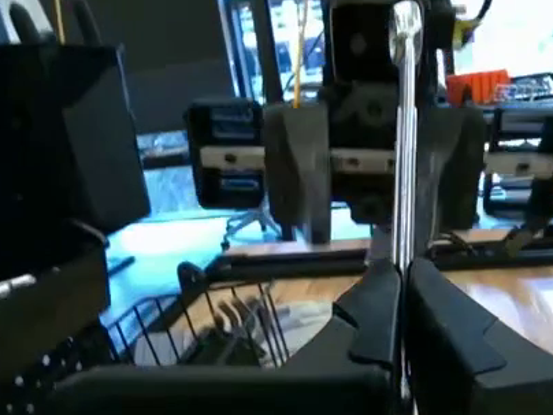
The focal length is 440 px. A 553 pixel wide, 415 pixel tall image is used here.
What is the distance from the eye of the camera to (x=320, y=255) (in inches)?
32.16

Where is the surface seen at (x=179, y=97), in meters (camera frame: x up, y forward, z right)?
(0.664, 2.797, -0.571)

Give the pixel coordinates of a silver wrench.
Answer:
(403, 134)

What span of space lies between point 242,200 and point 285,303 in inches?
18.70

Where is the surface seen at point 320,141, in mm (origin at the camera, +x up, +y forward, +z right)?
(28, 191, 20)

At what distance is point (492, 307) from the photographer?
56.1 cm

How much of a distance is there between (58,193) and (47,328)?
4.04 inches

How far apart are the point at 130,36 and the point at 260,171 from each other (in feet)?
9.356

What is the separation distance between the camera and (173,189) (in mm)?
3374

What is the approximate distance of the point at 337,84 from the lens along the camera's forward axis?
0.719 ft

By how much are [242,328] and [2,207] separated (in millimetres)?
208

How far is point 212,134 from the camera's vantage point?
235 millimetres

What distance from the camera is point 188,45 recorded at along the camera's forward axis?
8.844 feet

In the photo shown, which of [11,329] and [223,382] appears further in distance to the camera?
[11,329]

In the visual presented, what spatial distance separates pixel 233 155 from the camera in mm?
234

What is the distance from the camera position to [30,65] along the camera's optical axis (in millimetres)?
296

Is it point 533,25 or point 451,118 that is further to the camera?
point 533,25
